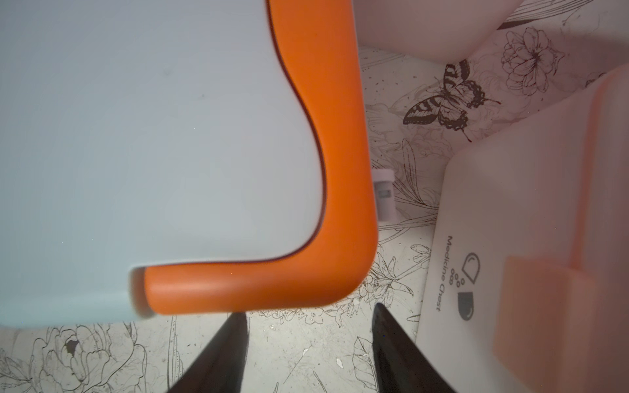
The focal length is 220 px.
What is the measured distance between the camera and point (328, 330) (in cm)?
21.4

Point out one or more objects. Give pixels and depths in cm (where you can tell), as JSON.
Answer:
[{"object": "orange handle", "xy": [326, 170], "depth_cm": 6.9}, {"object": "small white vial", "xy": [385, 197]}]

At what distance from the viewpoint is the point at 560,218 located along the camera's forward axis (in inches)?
3.57

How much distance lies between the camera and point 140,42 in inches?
2.93

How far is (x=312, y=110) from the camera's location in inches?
2.76

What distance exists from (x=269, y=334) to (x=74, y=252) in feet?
0.62

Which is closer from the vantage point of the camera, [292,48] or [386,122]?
[292,48]

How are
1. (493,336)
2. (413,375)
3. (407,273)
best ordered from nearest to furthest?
(413,375), (493,336), (407,273)

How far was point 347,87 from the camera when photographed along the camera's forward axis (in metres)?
0.07

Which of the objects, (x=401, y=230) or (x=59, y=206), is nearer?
(x=59, y=206)

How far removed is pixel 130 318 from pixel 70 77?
79 mm

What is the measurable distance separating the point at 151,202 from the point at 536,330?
146 mm

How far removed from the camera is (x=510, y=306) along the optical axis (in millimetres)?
97

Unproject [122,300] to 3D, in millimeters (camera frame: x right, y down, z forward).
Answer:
(-60, 33, 71)

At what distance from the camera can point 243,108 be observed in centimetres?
7.2

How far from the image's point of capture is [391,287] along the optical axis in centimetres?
21.2

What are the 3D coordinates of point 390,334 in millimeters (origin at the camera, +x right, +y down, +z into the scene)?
(28, 46, 76)
